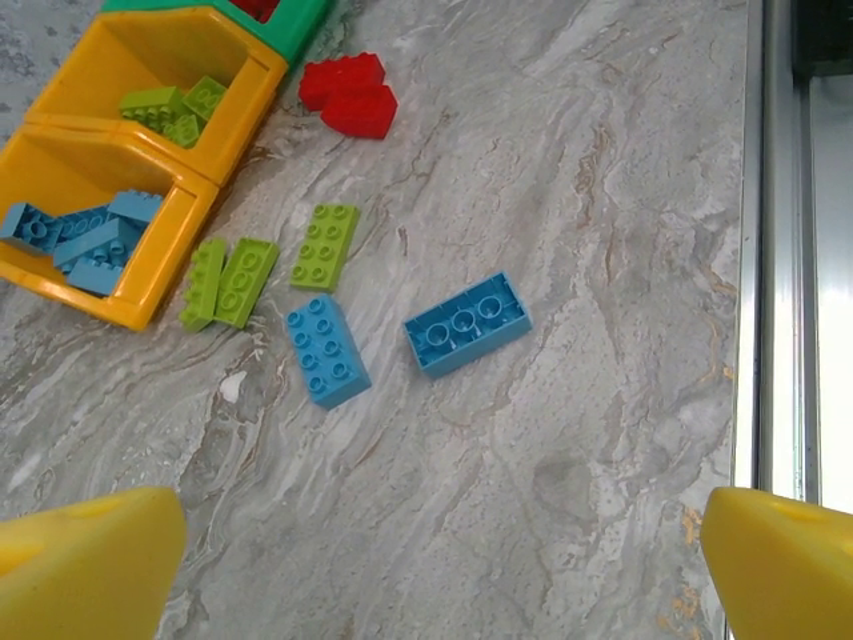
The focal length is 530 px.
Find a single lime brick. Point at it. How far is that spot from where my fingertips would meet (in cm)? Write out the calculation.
Where the fingertips would meet: at (440, 517), depth ≈ 9.3 cm
Single lime brick: at (325, 244), depth ≈ 35.0 cm
Ahead = object depth - fingertip depth = 35.0 - 9.3 = 25.7 cm
Right of the fingertips ≈ -7.3 cm
Down from the fingertips ≈ -8.6 cm
Straight-line distance = √(ahead² + right² + down²) = √(25.7² + (-7.3)² + (-8.6)²) = 28.1 cm
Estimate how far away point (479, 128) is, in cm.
36.4
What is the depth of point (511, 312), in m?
0.290
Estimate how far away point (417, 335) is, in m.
0.300
